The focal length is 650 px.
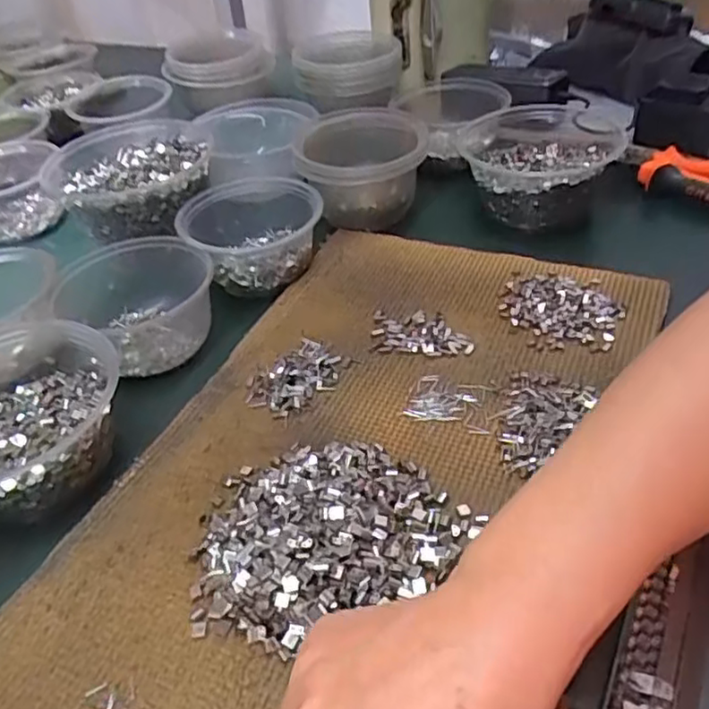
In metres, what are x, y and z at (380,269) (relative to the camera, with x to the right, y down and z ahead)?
(0.021, -0.067, 0.513)

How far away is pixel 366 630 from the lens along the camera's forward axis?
228mm

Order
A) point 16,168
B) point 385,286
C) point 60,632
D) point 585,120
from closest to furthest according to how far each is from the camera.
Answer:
point 60,632 < point 385,286 < point 585,120 < point 16,168

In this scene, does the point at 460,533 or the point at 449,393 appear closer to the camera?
the point at 460,533

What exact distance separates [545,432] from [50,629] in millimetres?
275

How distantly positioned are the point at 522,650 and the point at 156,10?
114.8cm

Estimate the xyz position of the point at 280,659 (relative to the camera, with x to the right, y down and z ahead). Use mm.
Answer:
(-33, 136, 290)

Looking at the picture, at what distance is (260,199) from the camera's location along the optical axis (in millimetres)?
549

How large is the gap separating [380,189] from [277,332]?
0.578ft

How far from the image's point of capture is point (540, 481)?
0.855ft

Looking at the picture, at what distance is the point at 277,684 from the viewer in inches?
11.14

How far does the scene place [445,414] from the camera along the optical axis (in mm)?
392

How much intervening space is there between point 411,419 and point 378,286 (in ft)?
0.455

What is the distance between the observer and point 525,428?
1.203 feet

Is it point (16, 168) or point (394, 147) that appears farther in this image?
point (16, 168)

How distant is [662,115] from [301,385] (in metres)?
0.418

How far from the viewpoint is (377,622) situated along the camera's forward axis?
0.753 feet

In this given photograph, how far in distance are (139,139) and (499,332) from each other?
0.377 metres

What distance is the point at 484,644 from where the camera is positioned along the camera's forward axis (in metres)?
0.210

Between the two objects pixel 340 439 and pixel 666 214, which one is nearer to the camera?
pixel 340 439

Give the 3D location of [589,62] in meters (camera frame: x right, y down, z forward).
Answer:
(0.243, -0.302, 0.669)

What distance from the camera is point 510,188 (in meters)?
0.534

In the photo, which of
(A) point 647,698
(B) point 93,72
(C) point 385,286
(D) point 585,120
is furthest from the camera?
(B) point 93,72
